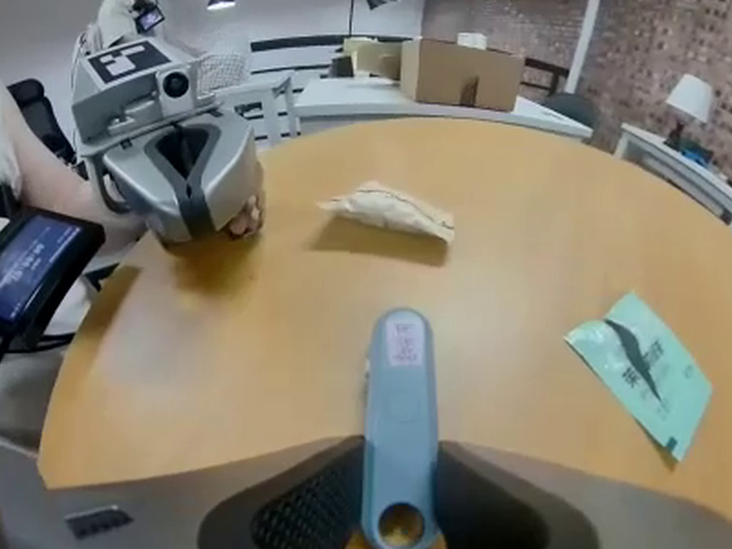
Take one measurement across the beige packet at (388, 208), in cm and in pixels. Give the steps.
Actual span ≈ 8.9 cm
Edge pixels: (340, 195), (455, 226)
Span in pixels = √((455 − 340)² + (226 − 195)²) = 119 px
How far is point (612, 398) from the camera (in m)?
0.13
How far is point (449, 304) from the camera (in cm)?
16.9
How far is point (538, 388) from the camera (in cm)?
13.5
